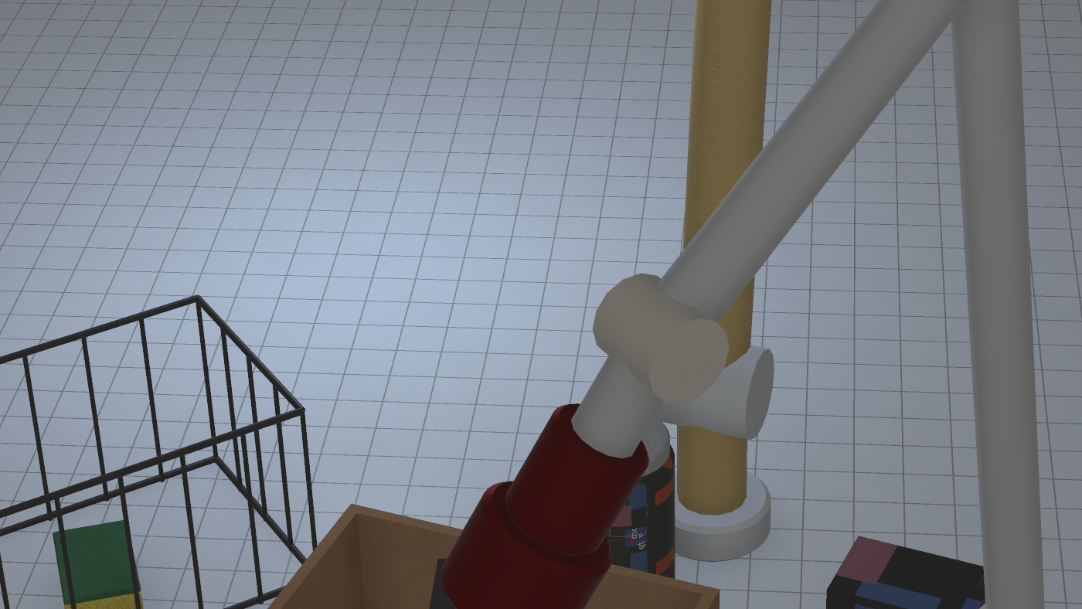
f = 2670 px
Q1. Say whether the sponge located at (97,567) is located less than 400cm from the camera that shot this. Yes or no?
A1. Yes.

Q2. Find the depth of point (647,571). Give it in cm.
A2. 209cm.

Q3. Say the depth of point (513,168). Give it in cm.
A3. 274cm.

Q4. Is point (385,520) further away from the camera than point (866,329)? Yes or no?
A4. No.

